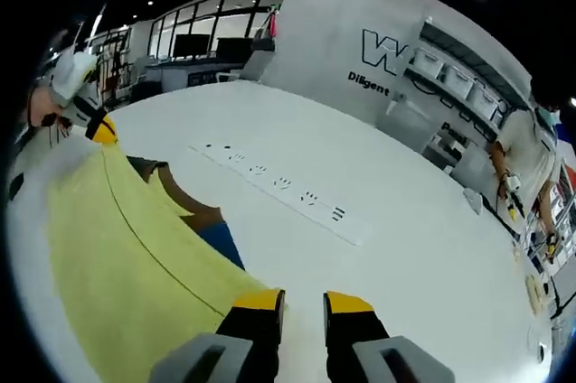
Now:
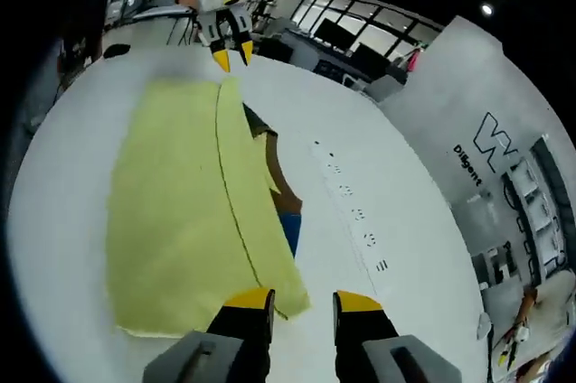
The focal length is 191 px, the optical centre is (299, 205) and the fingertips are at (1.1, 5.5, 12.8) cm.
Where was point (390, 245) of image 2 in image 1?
[334, 190]
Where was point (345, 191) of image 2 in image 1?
[258, 171]
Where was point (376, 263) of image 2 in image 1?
[330, 215]
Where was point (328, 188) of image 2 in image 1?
[239, 175]
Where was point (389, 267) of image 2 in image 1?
[346, 211]
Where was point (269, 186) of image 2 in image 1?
[179, 214]
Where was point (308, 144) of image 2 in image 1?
[201, 151]
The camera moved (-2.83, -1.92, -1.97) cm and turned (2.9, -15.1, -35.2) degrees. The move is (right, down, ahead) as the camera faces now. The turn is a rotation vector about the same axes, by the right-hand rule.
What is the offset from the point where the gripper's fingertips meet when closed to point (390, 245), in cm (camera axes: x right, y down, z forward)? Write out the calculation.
Same point in image 1: (334, 190)
Lens distortion: small
With the camera's turn undone = (334, 190) rotated by (-2.9, 15.1, 35.2) degrees = (386, 239)
Disparity in y = 239 - 245 = -6 px, too small to triangulate
Estimated depth ≈ 27.4 cm
Right of the camera ≈ 14.3 cm
Down from the camera ≈ 6.4 cm
Offset = (right, down, depth) - fingertips = (14.3, 6.4, 27.4) - (1.1, 5.5, 12.8) = (13.2, 0.9, 14.6) cm
Would the fingertips close on that exact spot? no
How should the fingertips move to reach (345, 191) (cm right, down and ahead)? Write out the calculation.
Same point in image 1: (258, 171)
Lens distortion: too large to triangulate
Estimated depth ≈ 28.7 cm
Right of the camera ≈ 7.1 cm
Down from the camera ≈ -2.0 cm
Offset = (right, down, depth) - fingertips = (7.1, -2.0, 28.7) - (1.1, 5.5, 12.8) = (6.0, -7.5, 15.9) cm
Would the fingertips close on that exact spot? no
